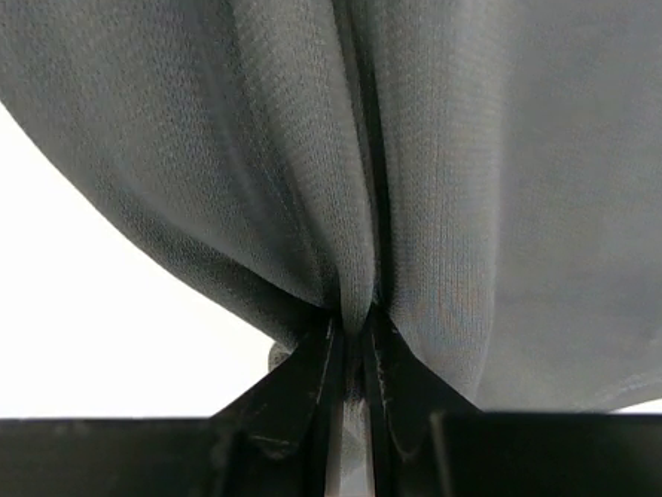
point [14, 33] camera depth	8.9 cm
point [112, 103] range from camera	9.9 cm
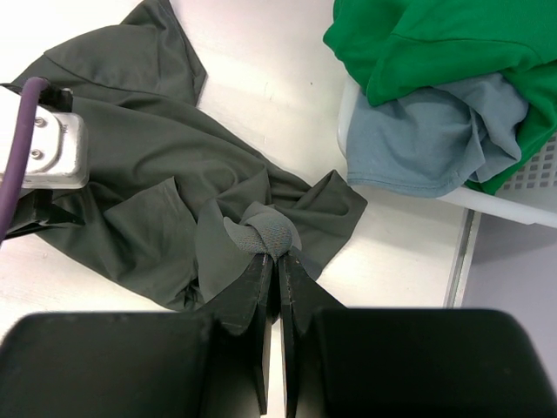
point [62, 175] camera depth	19.3 cm
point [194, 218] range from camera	36.7 cm
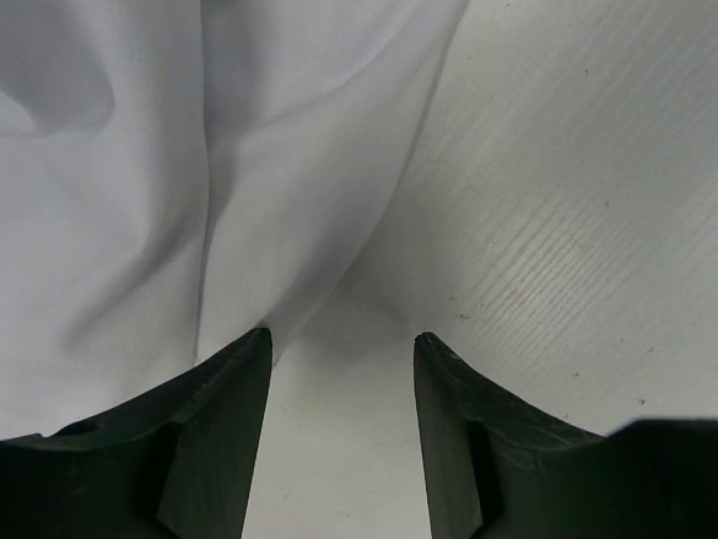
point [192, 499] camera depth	8.1 cm
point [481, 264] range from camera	14.3 cm
